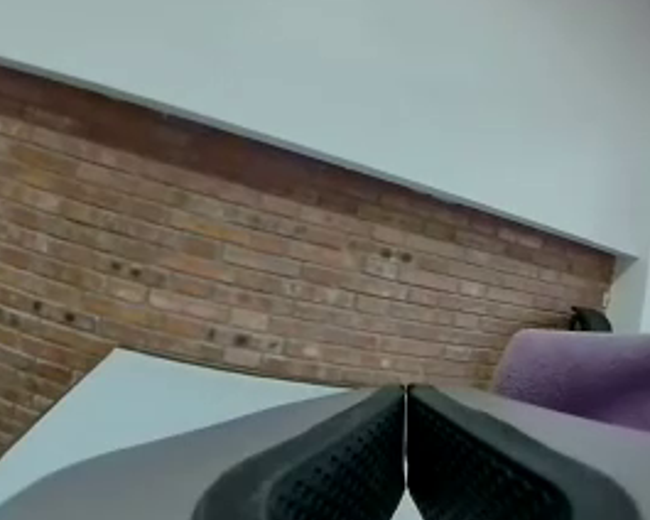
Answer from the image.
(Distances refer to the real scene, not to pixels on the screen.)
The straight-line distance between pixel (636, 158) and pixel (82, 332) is 216.2 cm.
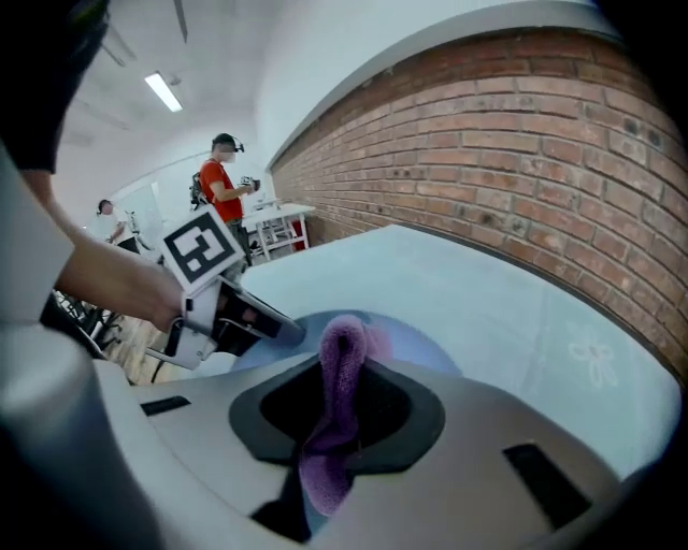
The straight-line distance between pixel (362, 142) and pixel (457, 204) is 57.5 cm.
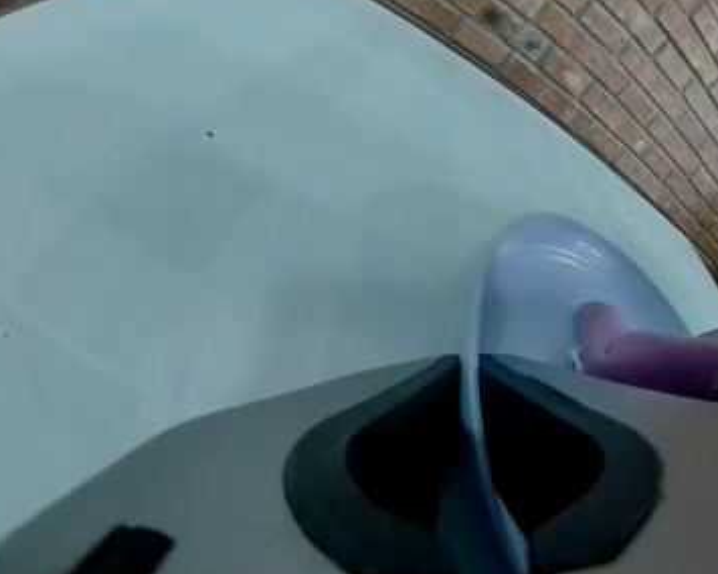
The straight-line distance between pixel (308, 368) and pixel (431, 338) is 5.7 cm.
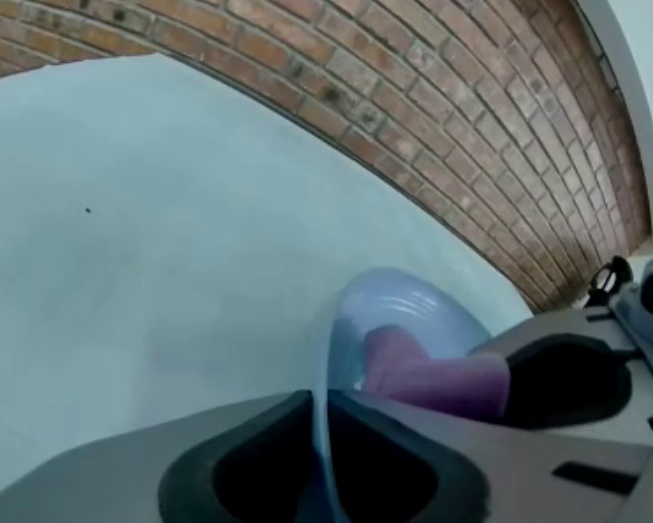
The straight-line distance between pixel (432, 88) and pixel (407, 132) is 11.3 cm.
